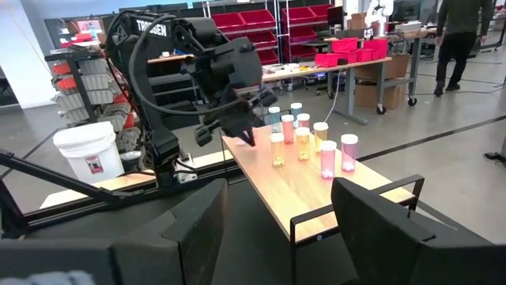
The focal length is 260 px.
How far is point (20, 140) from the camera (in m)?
3.64
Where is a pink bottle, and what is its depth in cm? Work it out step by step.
Pixel: (349, 138)
Edges: (349, 134), (349, 171)
Size in the image = 171 - 134 = 37 px
Real size ≈ 6.4 cm
Depth = focal length * real size / size in the image = 260 * 6.4 / 37 = 45.0 cm
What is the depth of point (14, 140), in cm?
366.6
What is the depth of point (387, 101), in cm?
344.2
